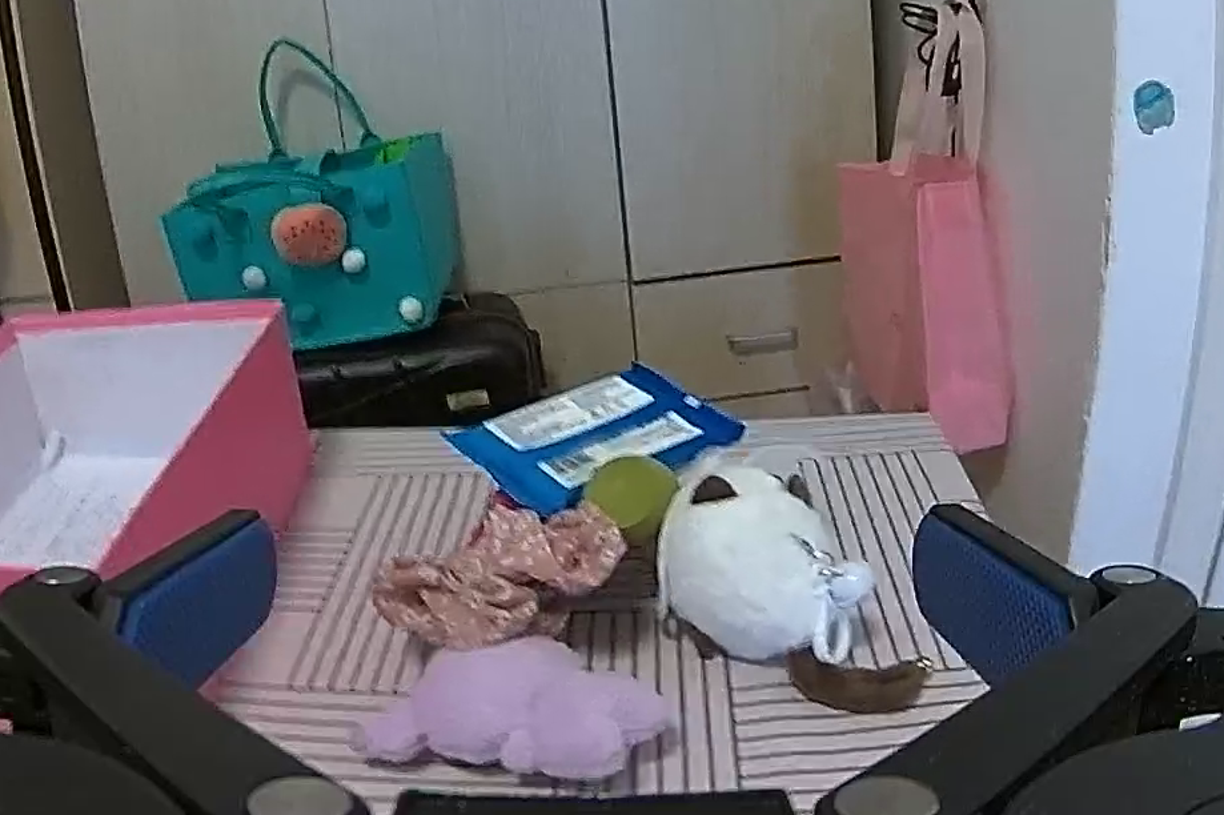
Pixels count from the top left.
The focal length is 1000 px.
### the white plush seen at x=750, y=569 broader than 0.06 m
yep

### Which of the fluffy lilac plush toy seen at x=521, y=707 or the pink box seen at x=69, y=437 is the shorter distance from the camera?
the fluffy lilac plush toy

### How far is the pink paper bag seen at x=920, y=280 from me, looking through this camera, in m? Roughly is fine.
0.87 m

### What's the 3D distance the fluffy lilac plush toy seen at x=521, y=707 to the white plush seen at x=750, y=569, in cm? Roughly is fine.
11 cm

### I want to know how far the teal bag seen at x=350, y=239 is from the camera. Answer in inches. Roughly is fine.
43 in

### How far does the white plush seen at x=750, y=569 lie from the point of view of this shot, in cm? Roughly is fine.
39 cm

